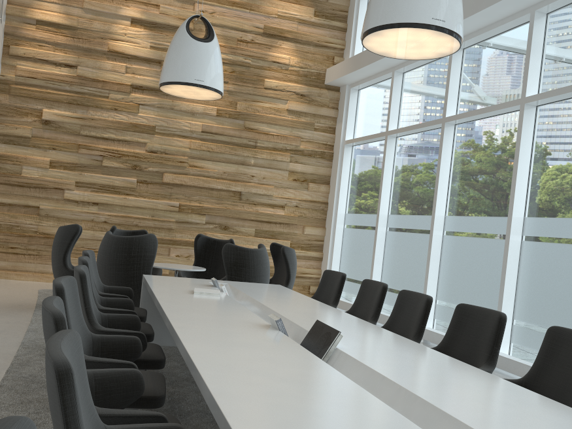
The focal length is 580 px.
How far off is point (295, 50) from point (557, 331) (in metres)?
9.09

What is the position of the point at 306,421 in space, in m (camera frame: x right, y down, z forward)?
(0.07, 0.67, 1.86)

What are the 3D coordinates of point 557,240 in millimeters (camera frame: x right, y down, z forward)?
(2975, 292, 6377)

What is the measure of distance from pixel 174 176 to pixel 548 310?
6839 mm

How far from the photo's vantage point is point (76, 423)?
142cm

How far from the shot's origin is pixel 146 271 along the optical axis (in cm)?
646

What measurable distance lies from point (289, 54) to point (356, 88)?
1.46 metres

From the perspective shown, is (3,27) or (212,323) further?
(3,27)

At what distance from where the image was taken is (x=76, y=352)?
5.77 ft

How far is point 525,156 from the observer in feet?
22.7

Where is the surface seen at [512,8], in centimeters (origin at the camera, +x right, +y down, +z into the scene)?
(273, -247, 713)

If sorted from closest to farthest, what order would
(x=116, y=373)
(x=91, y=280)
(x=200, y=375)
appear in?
(x=200, y=375)
(x=116, y=373)
(x=91, y=280)

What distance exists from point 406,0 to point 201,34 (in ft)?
22.4

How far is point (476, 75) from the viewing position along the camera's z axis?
8107mm

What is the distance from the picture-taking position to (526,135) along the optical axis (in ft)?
22.7

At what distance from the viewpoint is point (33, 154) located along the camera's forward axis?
10154mm

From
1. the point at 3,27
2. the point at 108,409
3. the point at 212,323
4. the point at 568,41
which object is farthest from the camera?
the point at 3,27

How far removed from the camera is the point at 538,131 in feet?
22.5

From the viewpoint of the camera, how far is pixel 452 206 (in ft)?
27.1

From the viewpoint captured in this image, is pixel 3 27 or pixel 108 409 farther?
pixel 3 27

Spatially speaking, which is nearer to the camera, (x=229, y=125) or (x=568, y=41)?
(x=568, y=41)

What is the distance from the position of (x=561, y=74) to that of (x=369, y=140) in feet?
14.0

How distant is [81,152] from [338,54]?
17.3ft
